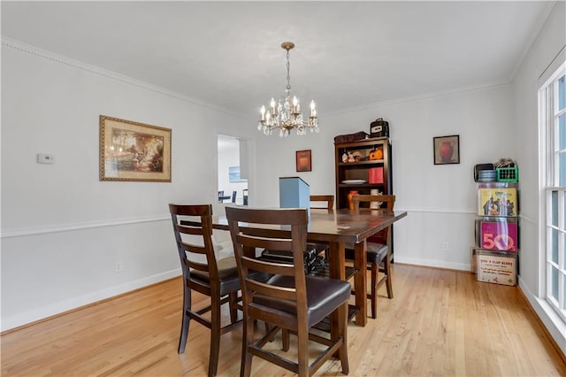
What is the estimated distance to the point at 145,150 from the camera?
3.30m

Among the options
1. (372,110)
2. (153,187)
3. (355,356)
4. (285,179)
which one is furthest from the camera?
(372,110)

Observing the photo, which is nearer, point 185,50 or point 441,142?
point 185,50

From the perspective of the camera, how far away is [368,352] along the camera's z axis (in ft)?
6.27

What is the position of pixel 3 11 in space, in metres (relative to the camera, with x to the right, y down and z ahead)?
(-1.92, -1.22, 1.98)

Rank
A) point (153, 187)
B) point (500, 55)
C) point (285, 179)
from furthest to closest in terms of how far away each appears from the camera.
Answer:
point (153, 187) > point (500, 55) > point (285, 179)

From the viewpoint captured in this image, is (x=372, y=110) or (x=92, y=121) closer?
(x=92, y=121)

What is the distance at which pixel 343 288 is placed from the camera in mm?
1540

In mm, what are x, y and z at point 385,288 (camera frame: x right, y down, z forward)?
(1103, 1084, 3109)

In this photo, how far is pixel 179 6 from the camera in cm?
194

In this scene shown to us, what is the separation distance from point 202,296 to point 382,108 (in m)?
3.46

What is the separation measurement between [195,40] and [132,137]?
4.63ft

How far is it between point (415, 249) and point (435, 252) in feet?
0.83

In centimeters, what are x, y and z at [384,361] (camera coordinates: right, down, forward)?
(64, 109, 181)

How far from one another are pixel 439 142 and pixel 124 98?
3.88m

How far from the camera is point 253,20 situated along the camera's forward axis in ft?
6.88

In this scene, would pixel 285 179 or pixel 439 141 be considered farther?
pixel 439 141

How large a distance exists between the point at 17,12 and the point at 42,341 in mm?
2364

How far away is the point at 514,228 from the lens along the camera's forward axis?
3.14 meters

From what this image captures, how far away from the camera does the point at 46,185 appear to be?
2545 millimetres

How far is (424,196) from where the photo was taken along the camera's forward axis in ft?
13.0

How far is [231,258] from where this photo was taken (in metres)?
2.15

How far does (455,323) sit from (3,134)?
3906mm
